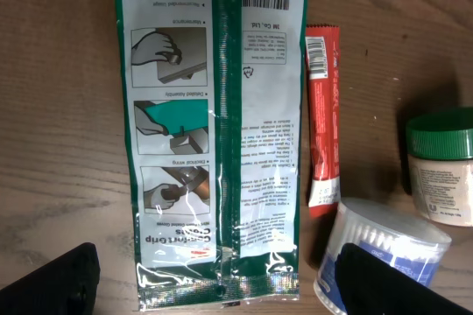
Suppose the frame gets spun around a half turn. Would the green-and-white package then be to the right or left of the red wrapper? -> right
If the photo is rotated 180 degrees, on which side of the green-and-white package does the red wrapper appear, left or right? -> left
